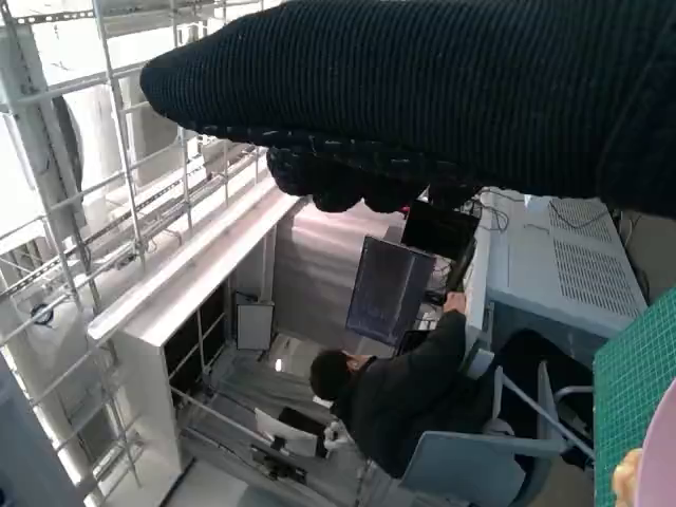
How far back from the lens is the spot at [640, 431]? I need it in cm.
Depth: 41.1 centimeters.
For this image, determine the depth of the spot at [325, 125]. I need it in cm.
About 7.1 centimeters from the camera.
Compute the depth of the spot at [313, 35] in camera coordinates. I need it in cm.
The depth is 6.7 centimeters.
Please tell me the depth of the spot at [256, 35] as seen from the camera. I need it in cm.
About 7.2 centimeters.
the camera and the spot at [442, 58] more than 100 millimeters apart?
nope
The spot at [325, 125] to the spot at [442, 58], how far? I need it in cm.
It comes to 2.1 centimeters.
